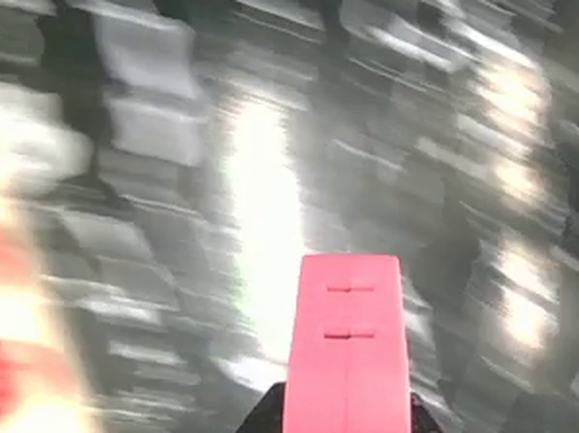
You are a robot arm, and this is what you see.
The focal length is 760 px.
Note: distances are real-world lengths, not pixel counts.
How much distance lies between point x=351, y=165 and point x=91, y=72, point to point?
4.1 in.
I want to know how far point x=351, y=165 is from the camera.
12.3 in.
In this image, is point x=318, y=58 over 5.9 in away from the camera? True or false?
True.
